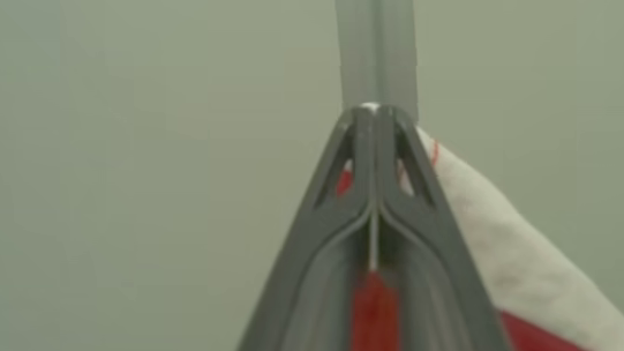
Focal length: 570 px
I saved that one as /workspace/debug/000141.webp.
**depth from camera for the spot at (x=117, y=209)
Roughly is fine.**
Its depth is about 45 cm.

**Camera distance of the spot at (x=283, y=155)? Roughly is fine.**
Roughly 47 cm.

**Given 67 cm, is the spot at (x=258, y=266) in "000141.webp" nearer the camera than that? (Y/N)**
Y

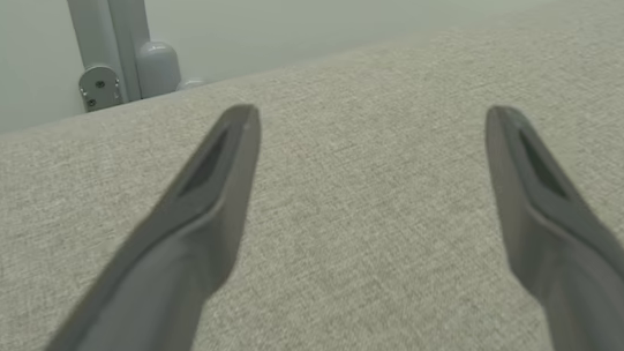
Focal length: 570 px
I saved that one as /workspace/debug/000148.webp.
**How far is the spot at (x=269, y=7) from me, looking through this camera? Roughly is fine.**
Approximately 61 cm.

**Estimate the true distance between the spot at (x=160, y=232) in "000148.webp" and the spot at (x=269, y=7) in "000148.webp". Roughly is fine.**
~57 cm

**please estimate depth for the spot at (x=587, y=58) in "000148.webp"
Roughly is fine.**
The depth is 30 cm.

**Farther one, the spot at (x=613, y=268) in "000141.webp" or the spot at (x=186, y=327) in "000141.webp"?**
The spot at (x=613, y=268) in "000141.webp" is the farther one.

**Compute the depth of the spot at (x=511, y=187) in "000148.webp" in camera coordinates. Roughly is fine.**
Estimated at 9 cm.

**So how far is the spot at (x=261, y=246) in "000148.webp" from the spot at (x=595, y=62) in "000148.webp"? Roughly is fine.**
approx 22 cm

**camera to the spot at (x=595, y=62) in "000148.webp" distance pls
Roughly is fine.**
Its depth is about 30 cm.

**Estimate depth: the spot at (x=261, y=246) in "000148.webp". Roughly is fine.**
Close to 19 cm.

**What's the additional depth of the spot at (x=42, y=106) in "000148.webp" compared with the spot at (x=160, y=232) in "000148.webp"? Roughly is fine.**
47 cm.

